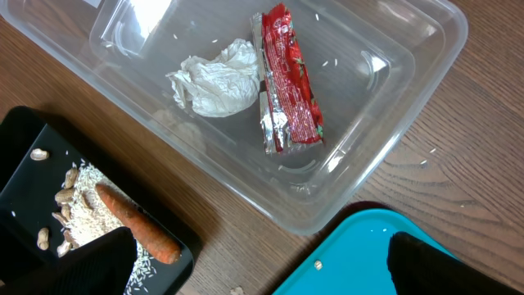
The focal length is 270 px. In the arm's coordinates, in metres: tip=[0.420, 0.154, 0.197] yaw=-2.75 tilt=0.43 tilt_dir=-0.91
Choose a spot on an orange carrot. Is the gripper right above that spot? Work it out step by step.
Orange carrot: at (160, 246)
Going straight down, the gripper lands at: (283, 172)
Offset right in the image ≈ -0.130 m
Offset up in the image ≈ -0.082 m
Image right, in the arm's axes = (cos(yaw), sin(yaw)) = (cos(-2.75), sin(-2.75)) = (-0.924, -0.382)
Image up, in the arm's axes = (-sin(yaw), cos(yaw)) = (0.382, -0.924)
Move = offset right × image right + offset up × image up = -0.130 × (-0.924, -0.382) + (-0.082) × (0.382, -0.924) = (0.089, 0.125) m
New position = tip + move = (0.420, 0.154) + (0.089, 0.125) = (0.509, 0.279) m
Length of the move = √(0.089² + 0.125²) = 0.153 m
Lined up (within 0.02 m)? 0.153 ≥ 0.02, so no
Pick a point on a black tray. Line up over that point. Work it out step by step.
Black tray: at (31, 179)
Going straight down, the gripper lands at: (283, 172)
Offset right in the image ≈ -0.318 m
Offset up in the image ≈ -0.019 m
Image right, in the arm's axes = (cos(yaw), sin(yaw)) = (cos(-2.75), sin(-2.75)) = (-0.924, -0.382)
Image up, in the arm's axes = (-sin(yaw), cos(yaw)) = (0.382, -0.924)
Move = offset right × image right + offset up × image up = -0.318 × (-0.924, -0.382) + (-0.019) × (0.382, -0.924) = (0.287, 0.139) m
New position = tip + move = (0.420, 0.154) + (0.287, 0.139) = (0.707, 0.293) m
Length of the move = √(0.287² + 0.139²) = 0.319 m
Lined up before moving (within 0.02 m)? 0.319 ≥ 0.02, so no
